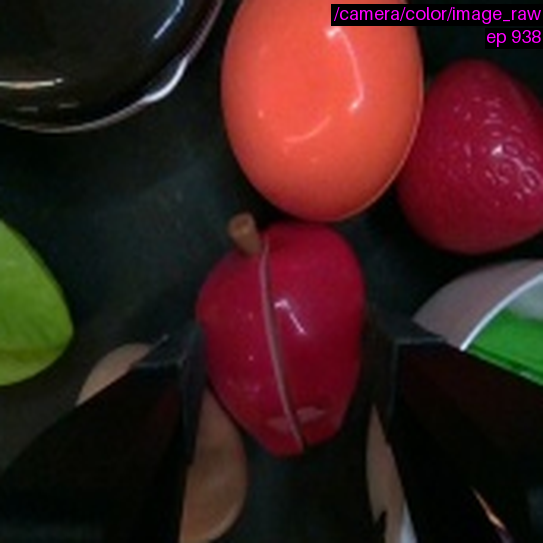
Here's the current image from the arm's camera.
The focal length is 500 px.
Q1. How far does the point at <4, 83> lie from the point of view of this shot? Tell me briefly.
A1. Looks like 139 millimeters.

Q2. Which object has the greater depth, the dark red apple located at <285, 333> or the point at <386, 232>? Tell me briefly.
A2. It's the point at <386, 232>.

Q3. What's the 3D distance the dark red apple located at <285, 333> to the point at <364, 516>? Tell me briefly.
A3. It's about 86 millimeters.

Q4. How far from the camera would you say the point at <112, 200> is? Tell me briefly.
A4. Roughly 180 millimeters from the viewpoint.

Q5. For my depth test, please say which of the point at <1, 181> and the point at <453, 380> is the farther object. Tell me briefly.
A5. It would be the point at <1, 181>.

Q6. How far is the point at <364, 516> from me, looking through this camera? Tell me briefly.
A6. Around 194 millimeters.

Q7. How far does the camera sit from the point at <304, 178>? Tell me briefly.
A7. 143 millimeters from the camera.

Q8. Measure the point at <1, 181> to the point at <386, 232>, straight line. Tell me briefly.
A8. My estimate is 142 millimeters.

